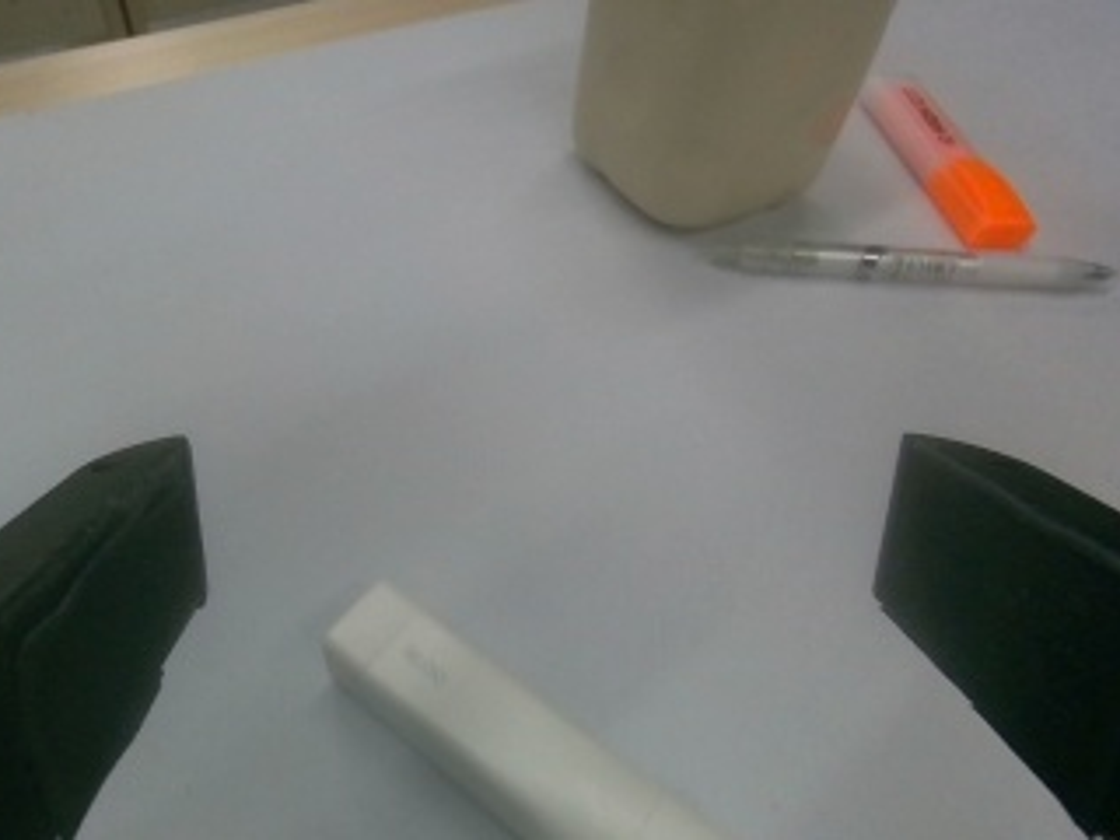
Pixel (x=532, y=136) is 0.0 centimetres above the tabletop.
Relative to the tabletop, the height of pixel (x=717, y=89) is 5.9 centimetres.
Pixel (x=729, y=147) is 3.9 centimetres above the tabletop.
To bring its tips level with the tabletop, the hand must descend 7.9 centimetres.
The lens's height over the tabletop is 17.1 centimetres.
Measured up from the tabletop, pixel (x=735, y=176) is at 2.8 centimetres.
